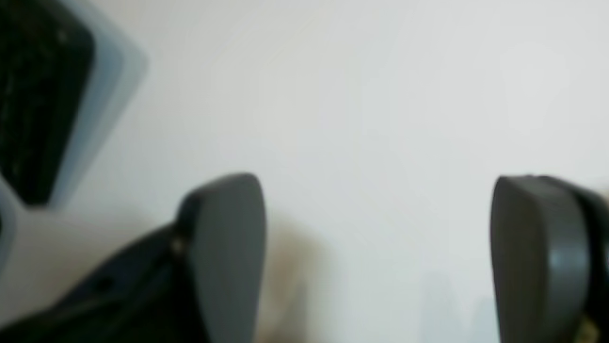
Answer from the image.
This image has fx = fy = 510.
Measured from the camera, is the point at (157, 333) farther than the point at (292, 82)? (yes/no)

no

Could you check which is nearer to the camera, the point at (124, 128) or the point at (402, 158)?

the point at (402, 158)

